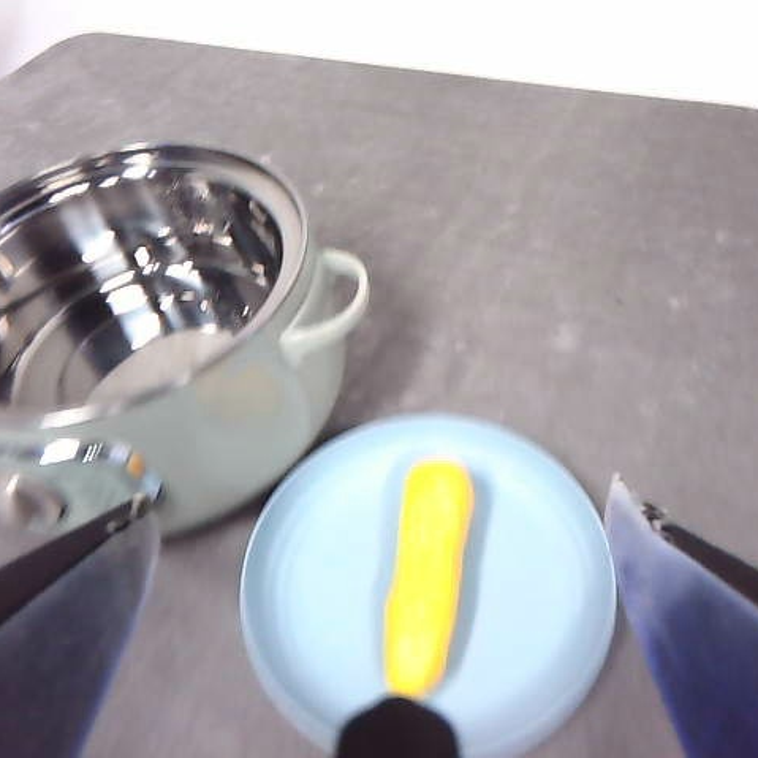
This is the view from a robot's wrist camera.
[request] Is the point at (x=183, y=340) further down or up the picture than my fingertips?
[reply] Up
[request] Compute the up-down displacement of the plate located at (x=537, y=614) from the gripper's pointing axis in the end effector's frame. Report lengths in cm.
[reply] Down: 18.2 cm
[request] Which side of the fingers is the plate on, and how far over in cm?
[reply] Right: 8.0 cm
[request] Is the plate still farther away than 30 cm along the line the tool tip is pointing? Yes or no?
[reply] No
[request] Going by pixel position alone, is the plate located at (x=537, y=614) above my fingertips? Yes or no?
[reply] No
